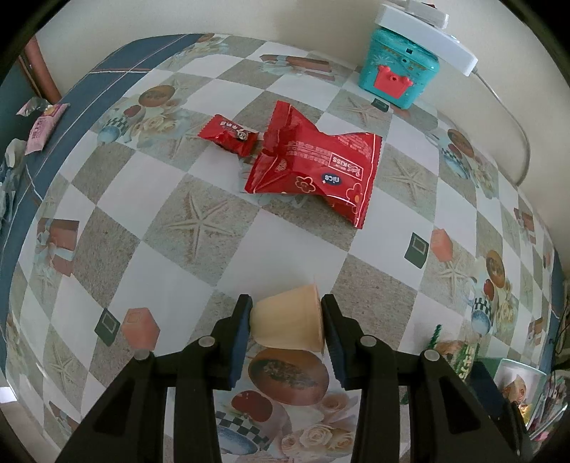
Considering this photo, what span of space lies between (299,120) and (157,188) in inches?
4.44

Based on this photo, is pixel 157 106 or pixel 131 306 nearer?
pixel 131 306

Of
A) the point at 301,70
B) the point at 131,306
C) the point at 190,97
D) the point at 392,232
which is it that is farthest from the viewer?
the point at 301,70

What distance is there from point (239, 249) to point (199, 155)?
0.084 metres

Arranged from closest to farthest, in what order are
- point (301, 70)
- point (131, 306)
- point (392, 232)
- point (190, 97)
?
point (131, 306), point (392, 232), point (190, 97), point (301, 70)

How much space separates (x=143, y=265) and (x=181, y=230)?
0.121 ft

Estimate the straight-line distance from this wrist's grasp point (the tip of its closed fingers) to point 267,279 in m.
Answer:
0.017

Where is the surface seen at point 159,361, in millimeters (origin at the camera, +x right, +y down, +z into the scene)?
(-47, 44, 65)

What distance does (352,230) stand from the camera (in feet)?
0.482

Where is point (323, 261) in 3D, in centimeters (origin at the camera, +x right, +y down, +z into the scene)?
(2.5, 1.1, 14.0)

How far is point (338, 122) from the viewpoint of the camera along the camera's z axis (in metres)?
0.177

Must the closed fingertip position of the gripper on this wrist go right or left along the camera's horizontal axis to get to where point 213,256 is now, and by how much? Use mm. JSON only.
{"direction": "left", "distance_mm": 44}

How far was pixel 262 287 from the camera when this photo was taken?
13.1 centimetres

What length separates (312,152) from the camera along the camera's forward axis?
0.115 m

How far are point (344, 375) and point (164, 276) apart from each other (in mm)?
119

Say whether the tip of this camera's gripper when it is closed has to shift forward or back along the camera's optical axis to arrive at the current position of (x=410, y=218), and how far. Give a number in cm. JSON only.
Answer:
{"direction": "forward", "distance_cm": 2.5}

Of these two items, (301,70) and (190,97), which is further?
(301,70)

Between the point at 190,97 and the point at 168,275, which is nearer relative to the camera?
the point at 168,275

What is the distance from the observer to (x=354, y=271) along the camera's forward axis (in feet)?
0.458

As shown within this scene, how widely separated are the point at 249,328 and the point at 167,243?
78mm

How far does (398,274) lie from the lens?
0.464 ft

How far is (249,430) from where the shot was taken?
10.4 cm

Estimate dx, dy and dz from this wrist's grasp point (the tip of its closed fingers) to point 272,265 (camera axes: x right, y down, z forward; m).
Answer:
(-0.007, -0.022, 0.005)

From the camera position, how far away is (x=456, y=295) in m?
0.141

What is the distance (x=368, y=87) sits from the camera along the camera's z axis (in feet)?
0.641

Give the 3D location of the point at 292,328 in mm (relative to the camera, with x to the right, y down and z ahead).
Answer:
(4, 39, 96)

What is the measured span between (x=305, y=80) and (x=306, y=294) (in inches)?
8.95
